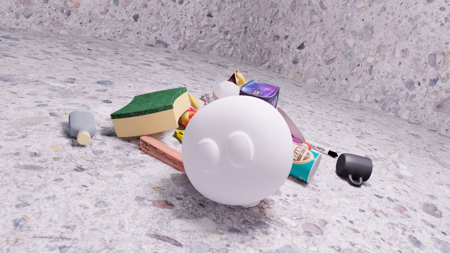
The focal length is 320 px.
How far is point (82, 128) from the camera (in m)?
0.91
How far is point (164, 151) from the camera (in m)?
0.89
